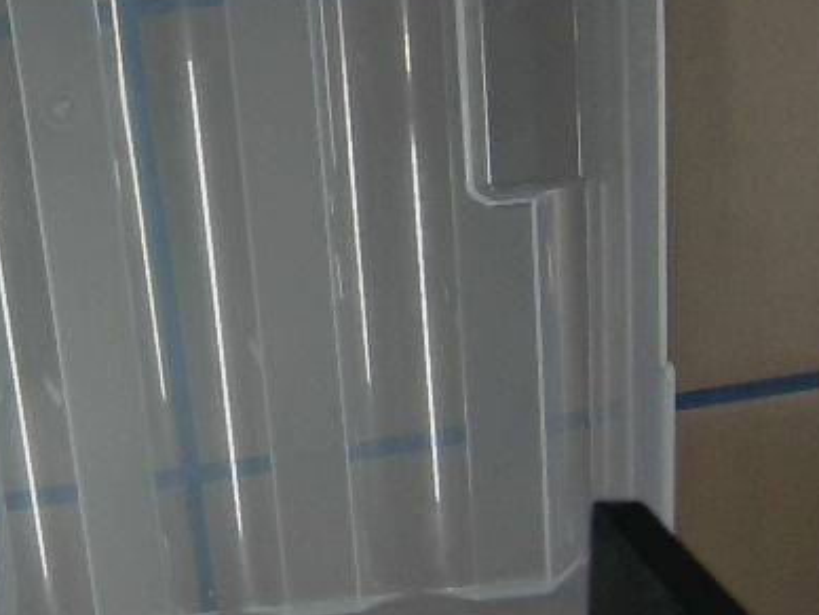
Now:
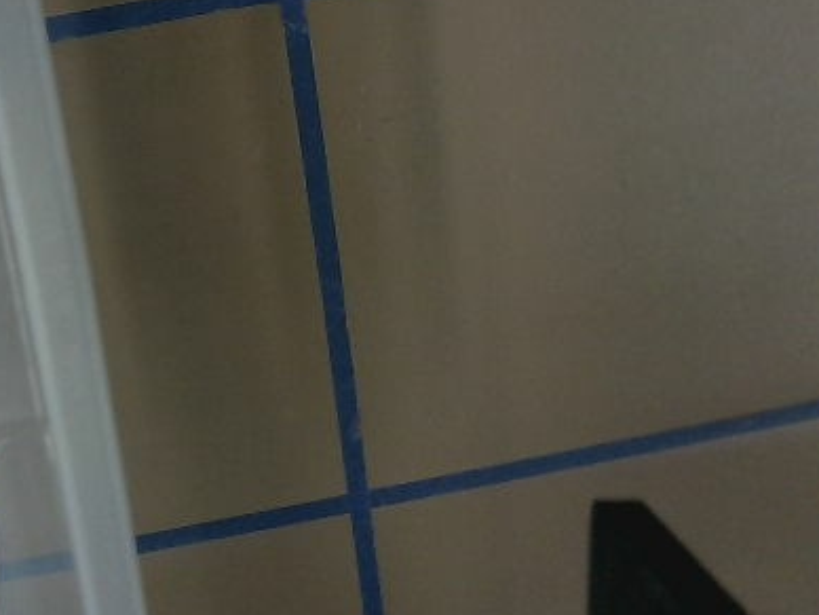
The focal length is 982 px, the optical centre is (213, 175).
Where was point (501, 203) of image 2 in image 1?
[774, 134]
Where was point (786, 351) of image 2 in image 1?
out of view
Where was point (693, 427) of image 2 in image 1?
out of view
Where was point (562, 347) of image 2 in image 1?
out of view
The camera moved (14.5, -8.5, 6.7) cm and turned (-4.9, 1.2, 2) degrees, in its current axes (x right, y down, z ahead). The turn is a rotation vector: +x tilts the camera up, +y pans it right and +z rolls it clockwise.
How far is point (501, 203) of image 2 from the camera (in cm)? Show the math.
Same point in image 1: (774, 134)
Lens distortion: small
Corrected for the turn = (774, 134) rotated by (4.9, -1.2, -2) degrees = (748, 31)
Shift in x = 748 - 501 = 247 px
Pixels from centre = 748 - 213 = 535 px
Depth = (focal length * move right - pixels from centre * move ahead) / shift = (982 * 14.5 - 535 * 6.7) / 247 = (14239 - 3584.5) / 247 = 10654.5 / 247 = 43.1 cm
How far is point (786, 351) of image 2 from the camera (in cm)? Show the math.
Same point in image 1: out of view, so can't triangulate
Depth ≈ 45.6 cm
